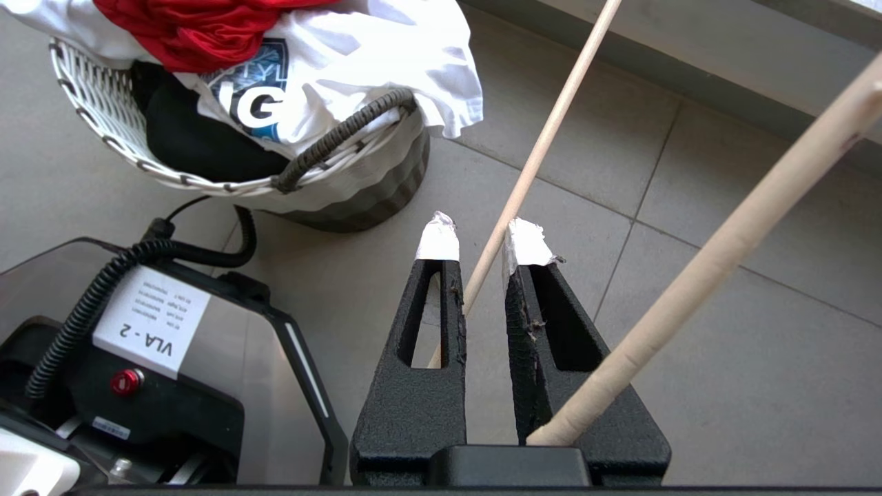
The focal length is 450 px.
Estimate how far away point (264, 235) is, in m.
0.739
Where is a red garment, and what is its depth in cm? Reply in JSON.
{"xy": [200, 35], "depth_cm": 36.7}
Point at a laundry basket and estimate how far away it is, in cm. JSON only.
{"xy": [311, 191], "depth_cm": 42.4}
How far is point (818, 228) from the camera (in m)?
0.723
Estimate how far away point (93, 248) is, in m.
0.487
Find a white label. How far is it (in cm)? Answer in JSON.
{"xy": [145, 329], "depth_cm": 47.6}
